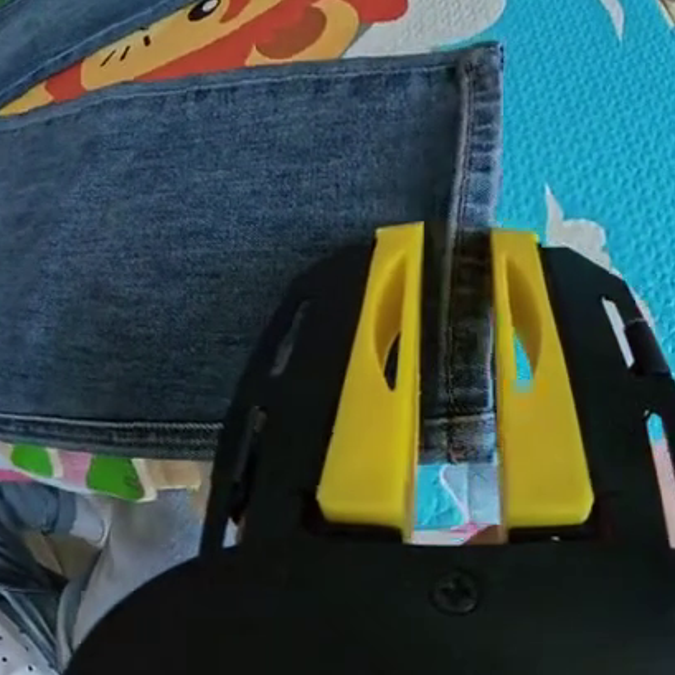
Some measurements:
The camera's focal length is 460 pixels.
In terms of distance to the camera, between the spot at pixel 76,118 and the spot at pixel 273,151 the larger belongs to the spot at pixel 76,118.
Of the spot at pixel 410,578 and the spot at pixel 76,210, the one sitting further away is the spot at pixel 76,210.
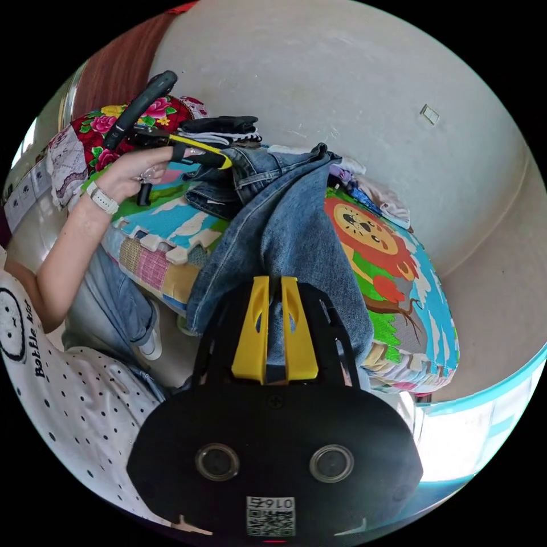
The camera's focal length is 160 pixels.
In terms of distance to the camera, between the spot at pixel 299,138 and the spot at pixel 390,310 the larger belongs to the spot at pixel 299,138.
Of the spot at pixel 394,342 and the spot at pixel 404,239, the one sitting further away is the spot at pixel 404,239.
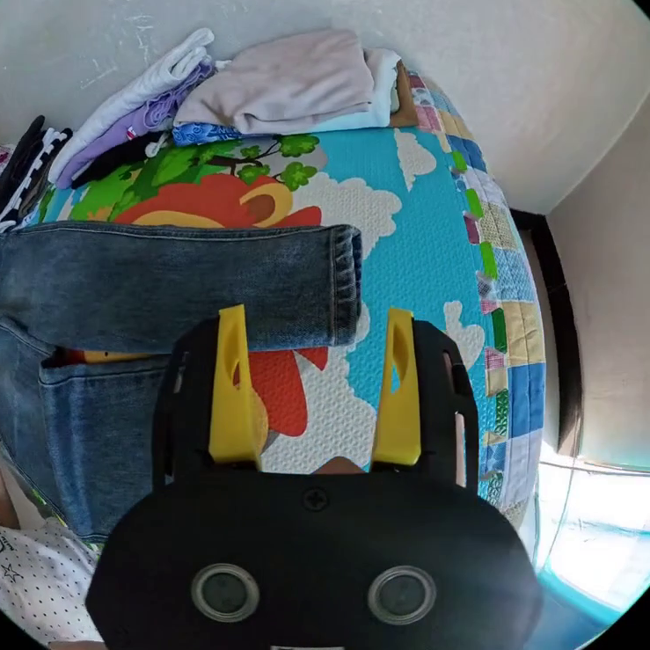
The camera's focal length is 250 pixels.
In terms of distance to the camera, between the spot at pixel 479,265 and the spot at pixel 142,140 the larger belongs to the spot at pixel 142,140.
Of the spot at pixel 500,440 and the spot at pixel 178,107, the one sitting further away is the spot at pixel 178,107.
